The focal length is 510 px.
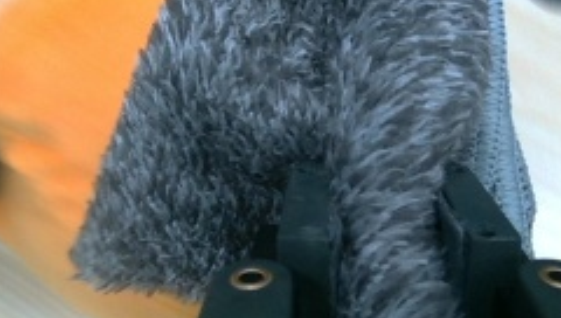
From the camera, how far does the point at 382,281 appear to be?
0.08m

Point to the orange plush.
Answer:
(59, 80)

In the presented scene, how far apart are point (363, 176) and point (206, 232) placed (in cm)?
3.9

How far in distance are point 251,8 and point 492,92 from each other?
0.05 m

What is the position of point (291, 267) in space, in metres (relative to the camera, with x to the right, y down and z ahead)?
(0.002, 0.016, 0.076)

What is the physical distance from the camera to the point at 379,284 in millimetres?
78

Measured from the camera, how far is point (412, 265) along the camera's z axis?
78mm

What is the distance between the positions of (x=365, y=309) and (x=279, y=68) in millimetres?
49

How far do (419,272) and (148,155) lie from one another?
6.1 centimetres

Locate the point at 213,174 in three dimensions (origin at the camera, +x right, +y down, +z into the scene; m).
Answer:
(-0.013, 0.003, 0.107)

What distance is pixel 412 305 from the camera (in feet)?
0.24

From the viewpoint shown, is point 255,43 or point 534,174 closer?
point 255,43

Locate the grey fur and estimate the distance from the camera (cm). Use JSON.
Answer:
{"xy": [389, 223], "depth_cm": 8.3}

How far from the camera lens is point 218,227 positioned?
10.8cm

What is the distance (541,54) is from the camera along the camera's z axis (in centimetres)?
27.0

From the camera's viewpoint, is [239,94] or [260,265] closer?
[260,265]

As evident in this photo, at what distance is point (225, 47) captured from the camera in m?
0.10

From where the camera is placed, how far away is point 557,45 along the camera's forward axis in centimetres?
27.3
